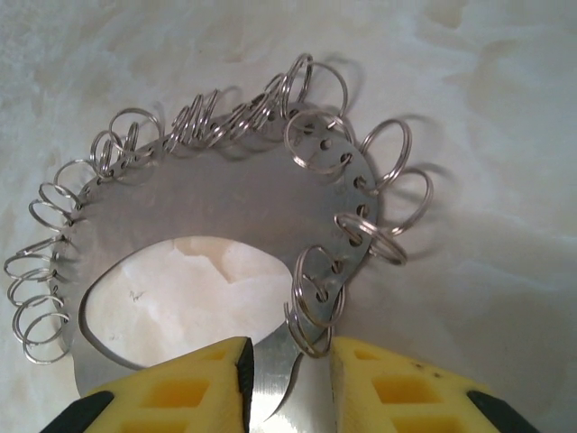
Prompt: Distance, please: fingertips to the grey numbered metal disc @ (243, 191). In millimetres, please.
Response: The grey numbered metal disc @ (243, 191) is 64 mm away.

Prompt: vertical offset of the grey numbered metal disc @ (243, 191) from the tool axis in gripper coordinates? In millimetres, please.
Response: In the gripper's own frame, the vertical correction needed to align with the grey numbered metal disc @ (243, 191) is 24 mm up.

